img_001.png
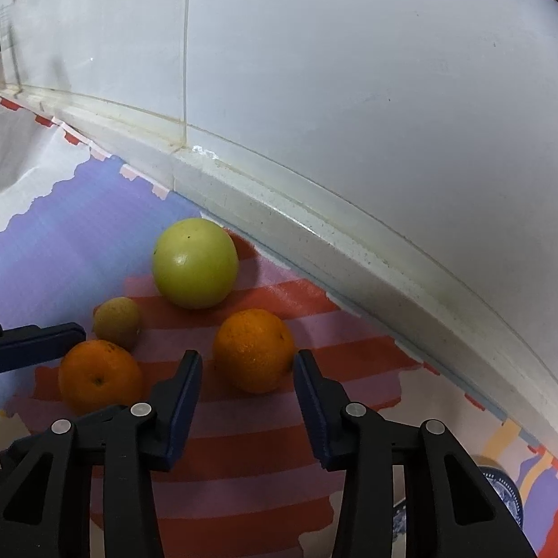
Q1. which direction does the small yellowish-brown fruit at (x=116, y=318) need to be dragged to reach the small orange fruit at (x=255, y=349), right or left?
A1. right

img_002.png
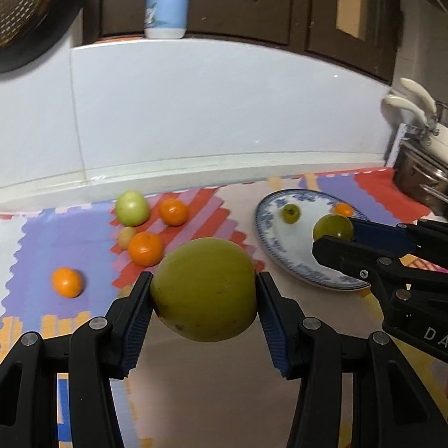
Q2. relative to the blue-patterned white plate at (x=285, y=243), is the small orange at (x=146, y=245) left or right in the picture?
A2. left

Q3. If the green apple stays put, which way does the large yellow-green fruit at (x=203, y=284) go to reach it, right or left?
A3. left

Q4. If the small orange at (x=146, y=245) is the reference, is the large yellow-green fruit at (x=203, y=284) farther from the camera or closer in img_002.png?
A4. closer

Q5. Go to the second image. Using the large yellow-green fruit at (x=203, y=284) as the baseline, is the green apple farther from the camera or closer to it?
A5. farther

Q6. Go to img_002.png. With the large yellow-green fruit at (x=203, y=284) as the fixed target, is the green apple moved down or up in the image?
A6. down

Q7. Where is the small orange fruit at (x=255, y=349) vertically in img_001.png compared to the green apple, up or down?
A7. down

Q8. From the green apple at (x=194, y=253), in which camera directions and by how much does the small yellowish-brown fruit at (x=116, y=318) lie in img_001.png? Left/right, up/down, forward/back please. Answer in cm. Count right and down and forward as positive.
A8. (-3.9, 3.2, -0.5)

